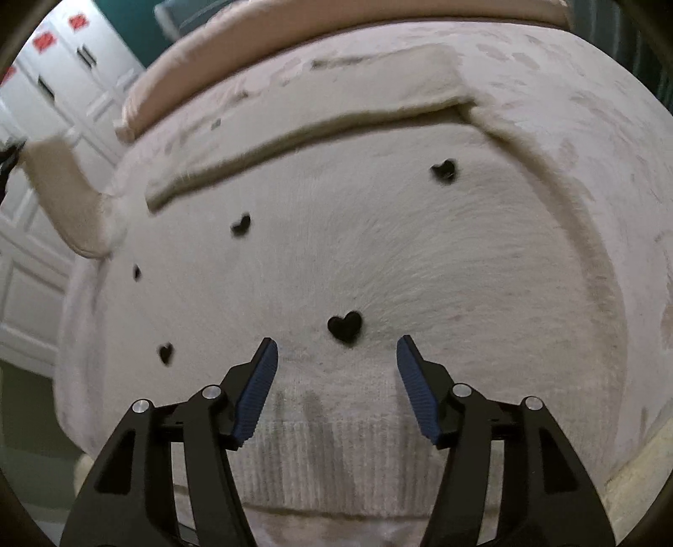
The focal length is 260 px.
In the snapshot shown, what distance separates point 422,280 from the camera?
5.94 inches

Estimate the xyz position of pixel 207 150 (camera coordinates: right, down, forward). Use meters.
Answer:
(-0.196, -0.186, 0.324)

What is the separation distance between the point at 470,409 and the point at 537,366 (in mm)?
85

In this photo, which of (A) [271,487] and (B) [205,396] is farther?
(A) [271,487]

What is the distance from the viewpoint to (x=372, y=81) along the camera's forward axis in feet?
0.90

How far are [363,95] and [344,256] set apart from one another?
22.5cm

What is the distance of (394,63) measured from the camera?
11.30 inches

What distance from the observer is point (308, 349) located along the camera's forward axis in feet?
0.51

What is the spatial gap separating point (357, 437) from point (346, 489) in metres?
0.04

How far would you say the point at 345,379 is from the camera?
141mm

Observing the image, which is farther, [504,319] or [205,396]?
[504,319]

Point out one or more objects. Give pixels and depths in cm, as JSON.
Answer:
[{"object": "cream knit sweater", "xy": [379, 261], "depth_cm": 16.4}]

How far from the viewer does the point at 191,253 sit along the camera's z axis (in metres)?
0.23

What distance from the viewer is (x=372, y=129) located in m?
0.23

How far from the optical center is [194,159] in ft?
1.08

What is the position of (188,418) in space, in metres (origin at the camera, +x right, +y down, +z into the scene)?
(-0.046, 0.045, 0.062)

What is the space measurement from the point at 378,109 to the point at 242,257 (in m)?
0.20

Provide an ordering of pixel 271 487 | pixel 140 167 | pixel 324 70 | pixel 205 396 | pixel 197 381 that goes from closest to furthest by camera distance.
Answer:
pixel 205 396
pixel 271 487
pixel 197 381
pixel 324 70
pixel 140 167
